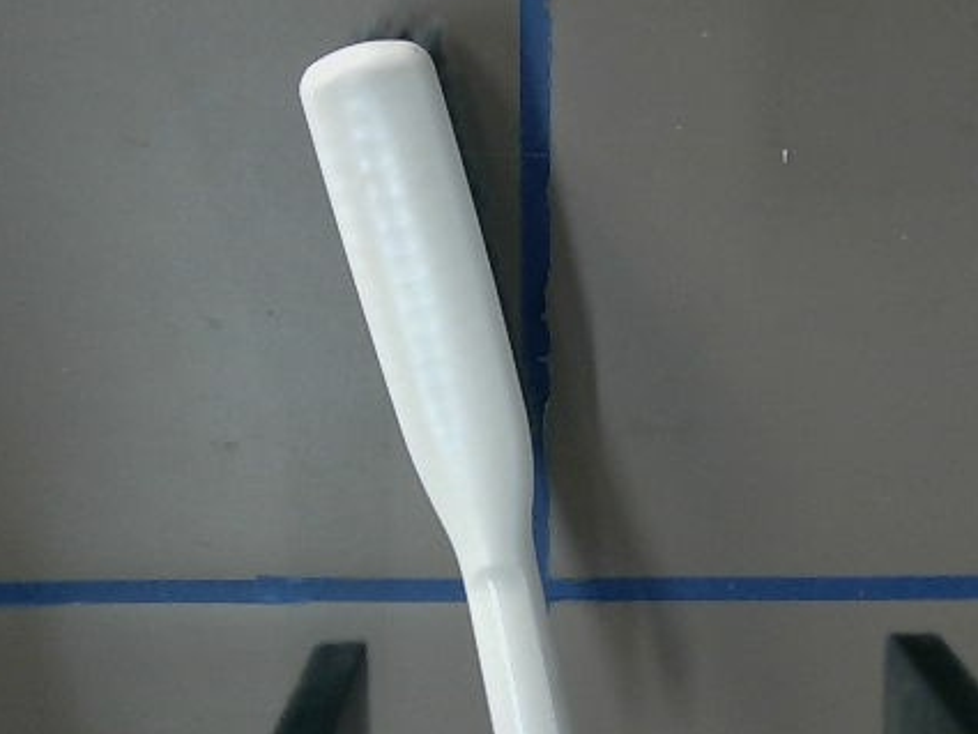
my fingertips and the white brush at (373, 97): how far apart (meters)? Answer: 0.170
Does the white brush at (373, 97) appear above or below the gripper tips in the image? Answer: above
